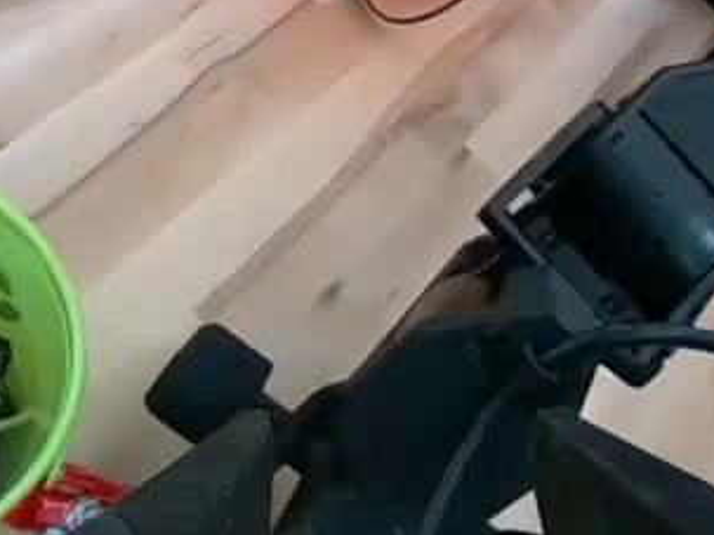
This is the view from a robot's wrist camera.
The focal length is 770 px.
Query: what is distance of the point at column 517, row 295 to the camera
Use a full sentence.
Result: The camera sees the point at column 517, row 295 at a depth of 22.2 centimetres.
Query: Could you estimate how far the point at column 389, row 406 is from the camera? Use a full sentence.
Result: From the viewpoint of this photo, the point at column 389, row 406 is 23.6 centimetres away.
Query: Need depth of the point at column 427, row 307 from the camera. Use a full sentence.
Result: The point at column 427, row 307 is at a depth of 24.0 centimetres.
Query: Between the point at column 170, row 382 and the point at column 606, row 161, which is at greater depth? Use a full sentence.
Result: Comparing the point at column 606, row 161 and the point at column 170, row 382, the more distant object is the point at column 170, row 382.
